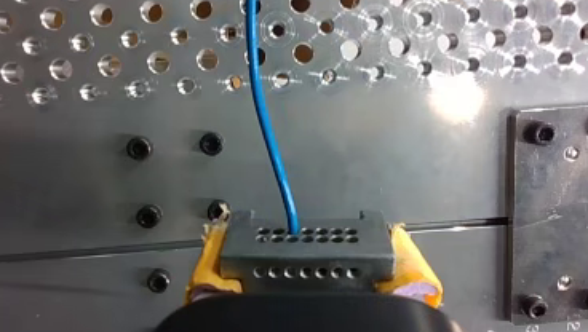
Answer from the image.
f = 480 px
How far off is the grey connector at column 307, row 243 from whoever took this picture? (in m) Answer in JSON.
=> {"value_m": 0.12}
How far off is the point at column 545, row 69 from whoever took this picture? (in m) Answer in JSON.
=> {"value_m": 0.21}
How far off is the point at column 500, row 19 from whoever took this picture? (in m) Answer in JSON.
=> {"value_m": 0.20}
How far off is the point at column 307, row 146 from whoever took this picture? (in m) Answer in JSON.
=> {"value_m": 0.21}
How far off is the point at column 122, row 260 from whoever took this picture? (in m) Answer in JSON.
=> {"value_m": 0.22}
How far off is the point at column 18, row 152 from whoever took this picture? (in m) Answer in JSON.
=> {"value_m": 0.21}
